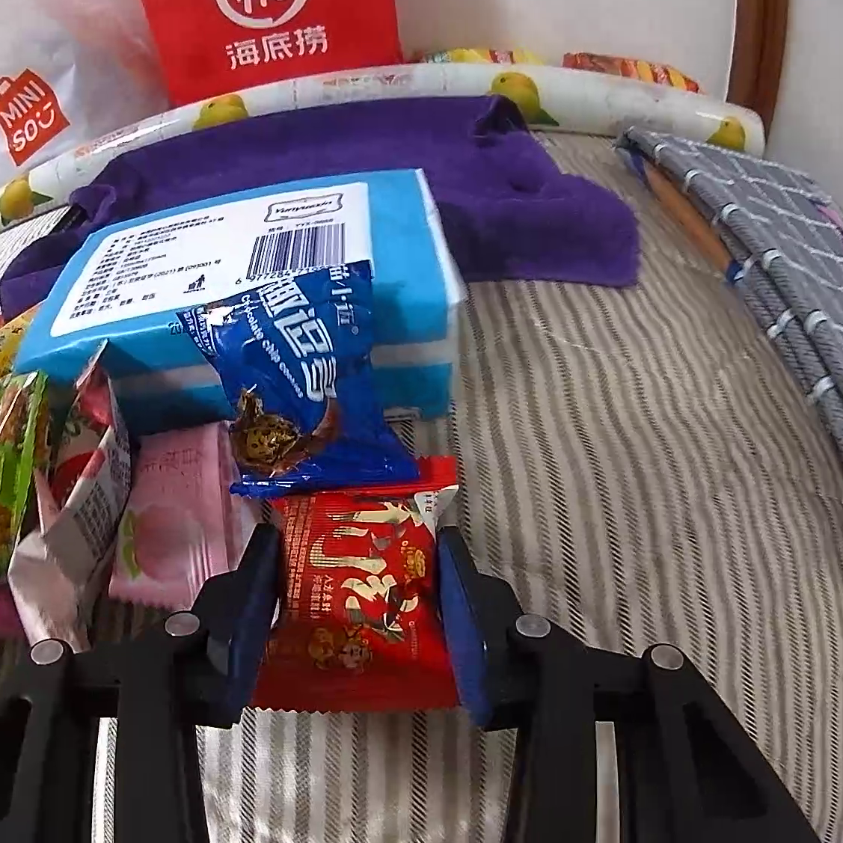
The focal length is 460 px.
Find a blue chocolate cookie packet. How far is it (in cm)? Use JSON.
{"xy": [288, 348], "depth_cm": 11.1}
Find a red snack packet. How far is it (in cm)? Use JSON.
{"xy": [358, 638], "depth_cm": 9.4}
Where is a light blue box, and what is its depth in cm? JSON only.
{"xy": [167, 385], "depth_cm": 14.5}
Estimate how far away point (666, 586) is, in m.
0.115
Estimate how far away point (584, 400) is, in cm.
16.1
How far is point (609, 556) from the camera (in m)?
0.125
